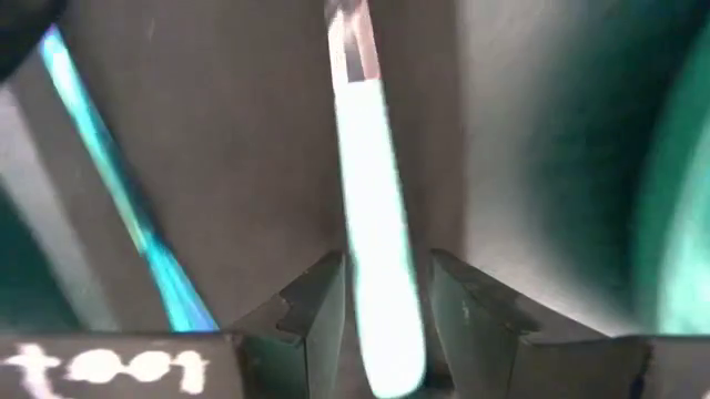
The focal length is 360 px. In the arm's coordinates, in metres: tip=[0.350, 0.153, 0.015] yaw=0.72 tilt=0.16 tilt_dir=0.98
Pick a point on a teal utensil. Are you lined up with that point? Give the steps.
Teal utensil: at (115, 182)
Going straight down, the gripper lands at: (385, 254)
Error right in the picture ≈ -0.082 m
Error up in the picture ≈ 0.025 m
Picture right, in the arm's axes = (cos(yaw), sin(yaw)) = (cos(0.72), sin(0.72)) = (0.752, 0.659)
Picture up, in the arm's axes = (-sin(yaw), cos(yaw)) = (-0.659, 0.752)
Move = error right × picture right + error up × picture up = -0.082 × (0.752, 0.659) + 0.025 × (-0.659, 0.752) = (-0.078, -0.035) m
Goal = tip + move = (0.350, 0.153) + (-0.078, -0.035) = (0.272, 0.118) m
Distance to move = √((-0.078)² + (-0.035)²) = 0.085 m
Lined up (within 0.02 m)? 0.085 ≥ 0.02, so no
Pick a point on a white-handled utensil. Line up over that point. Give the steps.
White-handled utensil: at (372, 232)
Going straight down, the gripper lands at: (385, 254)
Error right in the picture ≈ -0.005 m
Error up in the picture ≈ 0.008 m
Picture right, in the arm's axes = (cos(yaw), sin(yaw)) = (cos(0.72), sin(0.72)) = (0.752, 0.659)
Picture up, in the arm's axes = (-sin(yaw), cos(yaw)) = (-0.659, 0.752)
Move = error right × picture right + error up × picture up = -0.005 × (0.752, 0.659) + 0.008 × (-0.659, 0.752) = (-0.009, 0.003) m
Goal = tip + move = (0.350, 0.153) + (-0.009, 0.003) = (0.341, 0.156) m
Distance to move = √((-0.009)² + 0.003²) = 0.009 m
Lined up already (within 0.02 m)? 0.009 < 0.02, so yes
